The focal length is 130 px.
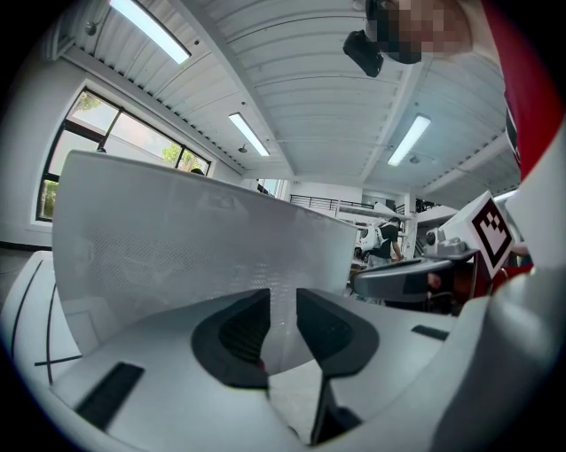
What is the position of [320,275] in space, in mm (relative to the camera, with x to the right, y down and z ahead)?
(41, 53, 137)

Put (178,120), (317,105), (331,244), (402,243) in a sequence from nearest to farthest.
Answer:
(331,244) → (317,105) → (178,120) → (402,243)

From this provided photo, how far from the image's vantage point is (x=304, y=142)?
99.78 inches

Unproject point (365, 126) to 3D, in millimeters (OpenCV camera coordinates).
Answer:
(1340, -1638, 1693)

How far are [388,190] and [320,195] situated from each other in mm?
2446

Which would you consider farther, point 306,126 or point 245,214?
point 306,126

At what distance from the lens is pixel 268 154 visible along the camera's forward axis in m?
2.596

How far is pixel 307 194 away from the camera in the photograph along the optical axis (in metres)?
5.172

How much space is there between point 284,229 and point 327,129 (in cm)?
269.6

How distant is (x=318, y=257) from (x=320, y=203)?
5.222 m

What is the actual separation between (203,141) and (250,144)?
1.186 m

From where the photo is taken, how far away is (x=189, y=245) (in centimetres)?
8.9

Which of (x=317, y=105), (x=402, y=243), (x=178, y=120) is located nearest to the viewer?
(x=317, y=105)

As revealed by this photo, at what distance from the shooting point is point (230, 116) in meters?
1.587

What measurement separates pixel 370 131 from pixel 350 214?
6.421ft

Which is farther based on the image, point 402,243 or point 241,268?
point 402,243

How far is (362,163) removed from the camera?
2767 millimetres

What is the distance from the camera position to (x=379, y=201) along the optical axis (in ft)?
17.244

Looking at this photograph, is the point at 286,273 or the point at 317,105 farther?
the point at 317,105

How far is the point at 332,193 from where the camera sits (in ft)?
16.273

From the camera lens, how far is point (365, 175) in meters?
2.902

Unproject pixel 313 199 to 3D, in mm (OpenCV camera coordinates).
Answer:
(1198, -1028, 5135)

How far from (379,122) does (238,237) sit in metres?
2.631
